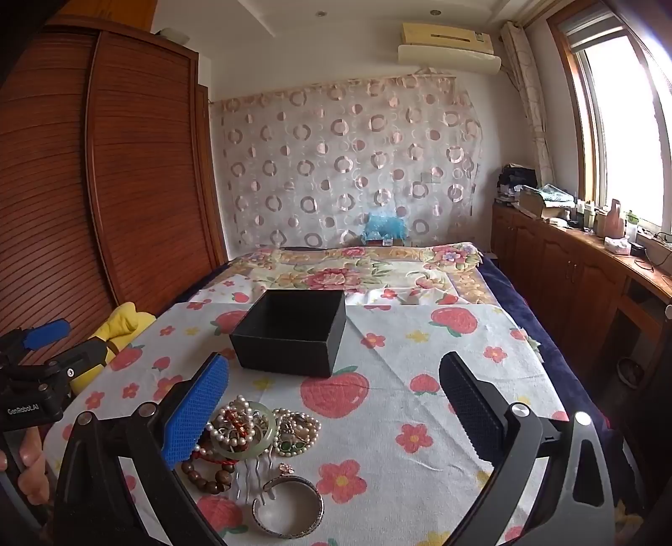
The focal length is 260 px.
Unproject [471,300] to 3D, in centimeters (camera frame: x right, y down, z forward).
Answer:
(54.9, 7.2, 94.1)

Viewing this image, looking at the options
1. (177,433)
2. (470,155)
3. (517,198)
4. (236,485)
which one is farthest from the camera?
(470,155)

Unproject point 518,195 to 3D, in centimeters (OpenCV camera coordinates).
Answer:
(143.2, -68.5, 155.5)

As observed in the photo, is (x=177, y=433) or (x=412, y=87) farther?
(x=412, y=87)

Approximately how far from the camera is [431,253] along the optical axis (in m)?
1.398

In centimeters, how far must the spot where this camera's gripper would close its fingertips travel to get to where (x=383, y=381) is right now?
18.7

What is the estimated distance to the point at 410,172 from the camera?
1941 millimetres

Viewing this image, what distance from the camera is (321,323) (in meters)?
0.402

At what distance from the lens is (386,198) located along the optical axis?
6.831ft

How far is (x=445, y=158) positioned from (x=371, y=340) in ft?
6.594

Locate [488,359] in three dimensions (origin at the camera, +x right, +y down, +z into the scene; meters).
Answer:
(0.206, 0.102, 0.292)

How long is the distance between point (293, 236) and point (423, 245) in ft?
3.784

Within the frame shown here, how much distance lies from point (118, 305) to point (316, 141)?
186.8 centimetres

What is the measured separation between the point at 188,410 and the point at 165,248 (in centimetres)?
123.6

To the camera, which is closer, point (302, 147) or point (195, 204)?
point (195, 204)

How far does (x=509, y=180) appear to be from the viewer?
161.5cm

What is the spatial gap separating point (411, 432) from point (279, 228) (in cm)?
224.7

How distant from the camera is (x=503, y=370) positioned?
267 mm

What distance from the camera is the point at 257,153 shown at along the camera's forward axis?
2.023 metres

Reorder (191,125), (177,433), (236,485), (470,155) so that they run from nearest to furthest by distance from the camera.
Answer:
(177,433), (236,485), (191,125), (470,155)

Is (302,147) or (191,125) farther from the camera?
(302,147)

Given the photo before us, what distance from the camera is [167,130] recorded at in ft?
3.000

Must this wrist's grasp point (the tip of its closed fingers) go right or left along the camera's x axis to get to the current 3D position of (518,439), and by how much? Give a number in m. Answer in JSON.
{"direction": "right", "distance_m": 0.047}

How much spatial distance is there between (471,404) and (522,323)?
0.938 metres

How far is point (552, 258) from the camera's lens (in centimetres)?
113.3

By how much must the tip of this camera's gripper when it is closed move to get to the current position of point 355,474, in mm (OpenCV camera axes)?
(17, 133, 54)

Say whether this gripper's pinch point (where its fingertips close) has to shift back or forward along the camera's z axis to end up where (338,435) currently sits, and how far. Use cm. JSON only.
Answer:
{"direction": "forward", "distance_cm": 9.7}
